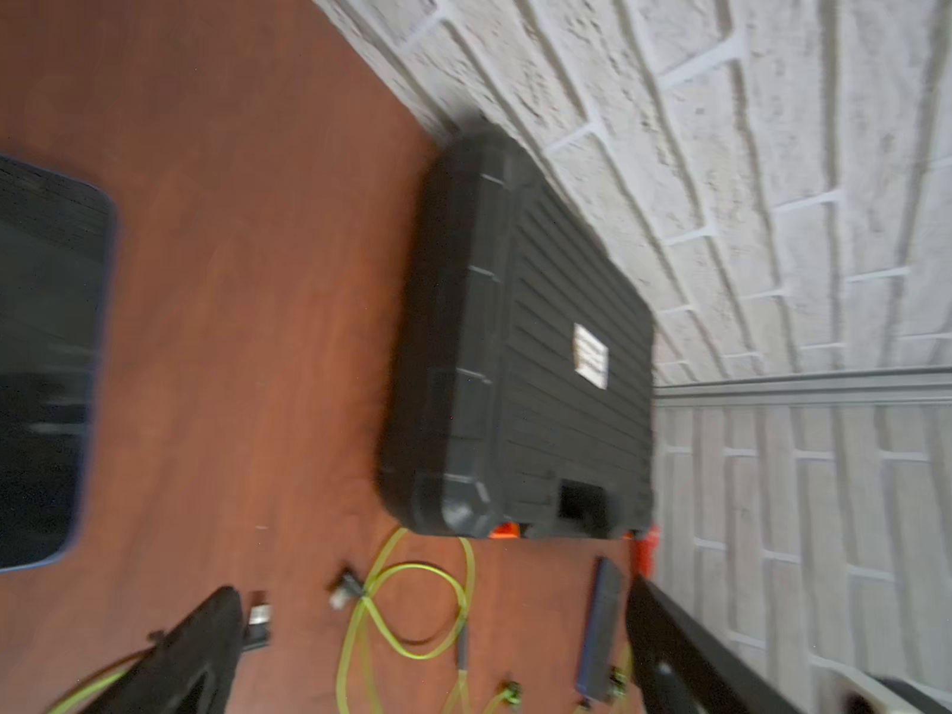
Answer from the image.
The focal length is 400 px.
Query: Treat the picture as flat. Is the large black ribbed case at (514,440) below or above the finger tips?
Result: above
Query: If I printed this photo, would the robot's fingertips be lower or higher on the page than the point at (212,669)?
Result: higher
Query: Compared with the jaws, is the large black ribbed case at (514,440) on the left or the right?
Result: right
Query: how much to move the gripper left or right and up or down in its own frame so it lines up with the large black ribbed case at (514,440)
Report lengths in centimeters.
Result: 5.1 right, 7.3 down
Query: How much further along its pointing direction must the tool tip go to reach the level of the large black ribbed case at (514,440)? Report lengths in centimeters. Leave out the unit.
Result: 15.5
